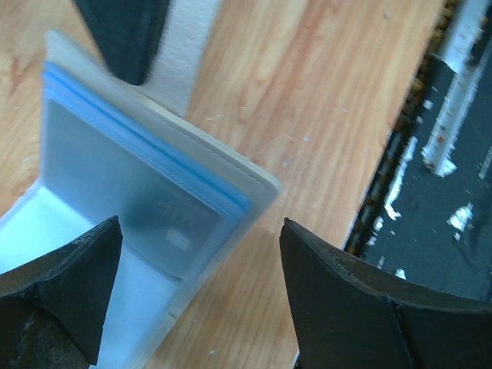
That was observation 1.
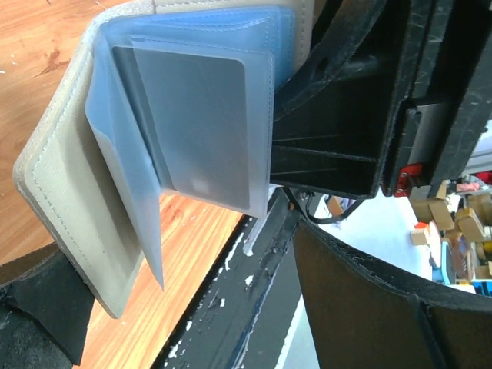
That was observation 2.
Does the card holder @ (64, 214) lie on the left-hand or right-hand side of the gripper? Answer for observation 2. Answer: left
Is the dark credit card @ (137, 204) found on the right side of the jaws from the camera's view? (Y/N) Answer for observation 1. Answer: N
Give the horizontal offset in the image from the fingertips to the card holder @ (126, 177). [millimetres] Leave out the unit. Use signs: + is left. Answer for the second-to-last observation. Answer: 30
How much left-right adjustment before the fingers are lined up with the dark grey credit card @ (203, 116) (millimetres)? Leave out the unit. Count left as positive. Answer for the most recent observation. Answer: -1
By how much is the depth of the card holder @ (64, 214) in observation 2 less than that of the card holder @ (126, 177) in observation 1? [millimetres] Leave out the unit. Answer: 41
